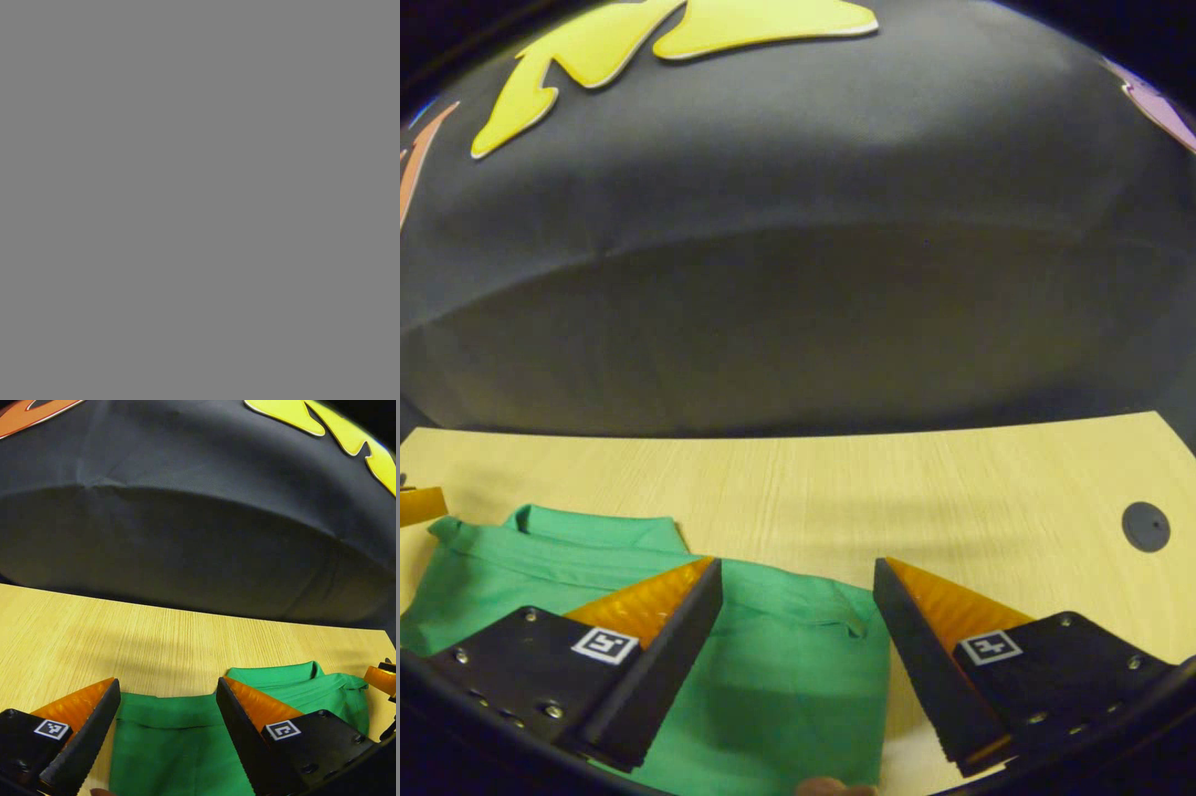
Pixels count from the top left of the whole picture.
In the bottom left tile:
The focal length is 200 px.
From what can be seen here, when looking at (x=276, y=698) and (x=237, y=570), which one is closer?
(x=276, y=698)

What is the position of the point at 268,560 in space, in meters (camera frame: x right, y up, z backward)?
(0.087, 0.052, -0.225)

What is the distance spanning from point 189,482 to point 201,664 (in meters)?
0.22

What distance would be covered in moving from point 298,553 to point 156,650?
0.710 ft

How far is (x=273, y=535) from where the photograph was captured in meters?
0.20

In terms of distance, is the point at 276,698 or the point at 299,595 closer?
the point at 276,698

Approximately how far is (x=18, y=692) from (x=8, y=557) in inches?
9.04

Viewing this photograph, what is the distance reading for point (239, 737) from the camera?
83 millimetres

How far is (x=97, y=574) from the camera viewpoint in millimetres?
231

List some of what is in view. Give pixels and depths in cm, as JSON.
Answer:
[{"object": "wooden table", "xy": [58, 645], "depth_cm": 17.2}, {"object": "green shirt", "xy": [174, 748], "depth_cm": 12.1}]

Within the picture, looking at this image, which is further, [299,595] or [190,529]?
[299,595]

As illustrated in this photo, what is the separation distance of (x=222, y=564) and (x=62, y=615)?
0.712ft

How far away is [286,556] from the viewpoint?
0.722ft

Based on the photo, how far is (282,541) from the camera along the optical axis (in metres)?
0.21

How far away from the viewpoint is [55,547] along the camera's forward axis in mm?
194

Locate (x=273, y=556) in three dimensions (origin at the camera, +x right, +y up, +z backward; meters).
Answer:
(0.093, 0.058, -0.220)

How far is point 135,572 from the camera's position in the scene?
23.2 cm

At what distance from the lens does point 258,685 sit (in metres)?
0.19
